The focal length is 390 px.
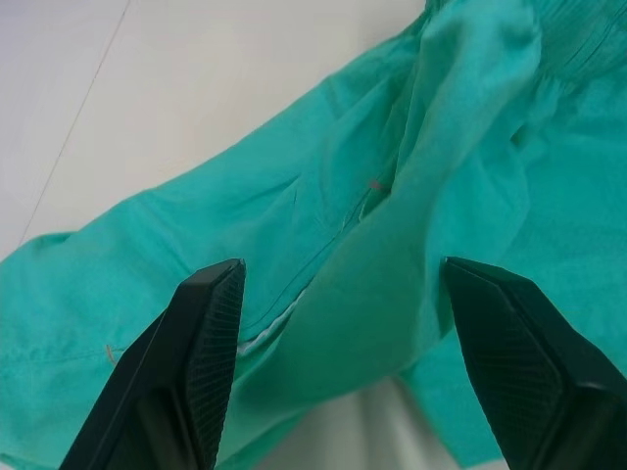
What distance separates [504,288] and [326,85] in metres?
0.160

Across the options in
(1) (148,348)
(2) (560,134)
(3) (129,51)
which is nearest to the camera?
(1) (148,348)

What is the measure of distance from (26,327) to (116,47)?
251 millimetres

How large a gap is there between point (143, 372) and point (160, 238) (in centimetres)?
13.2

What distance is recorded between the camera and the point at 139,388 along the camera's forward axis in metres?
0.059

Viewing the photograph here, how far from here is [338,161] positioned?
0.166m

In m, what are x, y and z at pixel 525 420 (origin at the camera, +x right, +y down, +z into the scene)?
(0.038, 0.032, 0.068)

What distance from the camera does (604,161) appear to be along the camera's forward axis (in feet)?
0.426

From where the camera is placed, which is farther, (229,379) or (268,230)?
(268,230)

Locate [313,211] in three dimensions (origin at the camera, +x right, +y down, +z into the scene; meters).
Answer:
(0.000, -0.011, 0.164)

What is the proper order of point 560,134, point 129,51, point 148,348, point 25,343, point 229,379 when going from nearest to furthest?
1. point 148,348
2. point 229,379
3. point 560,134
4. point 25,343
5. point 129,51

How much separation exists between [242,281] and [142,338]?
0.033 m

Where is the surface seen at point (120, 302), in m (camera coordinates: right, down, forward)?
(-0.086, 0.029, 0.173)

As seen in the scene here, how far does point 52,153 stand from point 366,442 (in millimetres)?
270

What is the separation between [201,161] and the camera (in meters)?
0.235

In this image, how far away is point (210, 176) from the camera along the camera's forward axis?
19.7 cm

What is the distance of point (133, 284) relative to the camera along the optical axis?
0.578ft

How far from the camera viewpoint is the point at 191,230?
18.1cm

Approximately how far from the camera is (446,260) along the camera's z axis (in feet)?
0.298

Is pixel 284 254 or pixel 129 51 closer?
pixel 284 254

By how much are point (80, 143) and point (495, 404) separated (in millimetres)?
292

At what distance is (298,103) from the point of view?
0.678ft

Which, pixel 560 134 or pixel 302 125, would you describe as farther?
pixel 302 125
